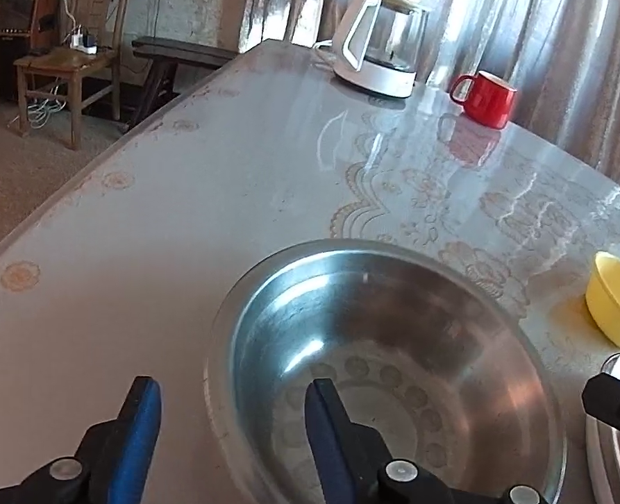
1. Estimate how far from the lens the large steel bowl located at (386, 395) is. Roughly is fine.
about 225 mm
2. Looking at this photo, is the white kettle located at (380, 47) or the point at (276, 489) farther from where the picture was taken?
the white kettle located at (380, 47)
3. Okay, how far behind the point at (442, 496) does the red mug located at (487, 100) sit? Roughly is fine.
about 618 mm
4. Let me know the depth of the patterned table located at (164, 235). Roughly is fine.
about 275 mm
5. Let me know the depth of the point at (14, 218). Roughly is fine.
about 1295 mm
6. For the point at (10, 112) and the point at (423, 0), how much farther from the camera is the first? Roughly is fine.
about 310 mm
